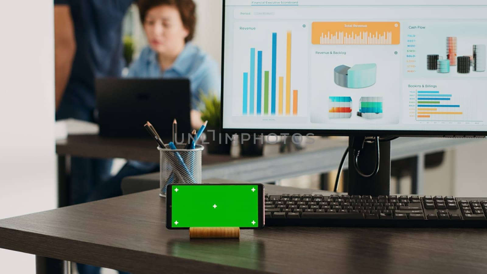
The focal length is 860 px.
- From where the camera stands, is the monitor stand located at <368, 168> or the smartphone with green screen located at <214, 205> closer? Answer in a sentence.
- The smartphone with green screen is closer to the camera.
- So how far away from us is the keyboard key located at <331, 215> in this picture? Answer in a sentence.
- That's 1.50 m.
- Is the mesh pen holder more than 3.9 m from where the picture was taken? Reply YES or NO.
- NO
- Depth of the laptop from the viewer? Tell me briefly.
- Estimated at 2.99 m.
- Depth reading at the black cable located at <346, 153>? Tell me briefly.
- 1.79 m from the camera.
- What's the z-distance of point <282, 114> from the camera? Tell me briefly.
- 1.64 m or so.
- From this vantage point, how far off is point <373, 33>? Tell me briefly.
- Depth: 1.62 m.
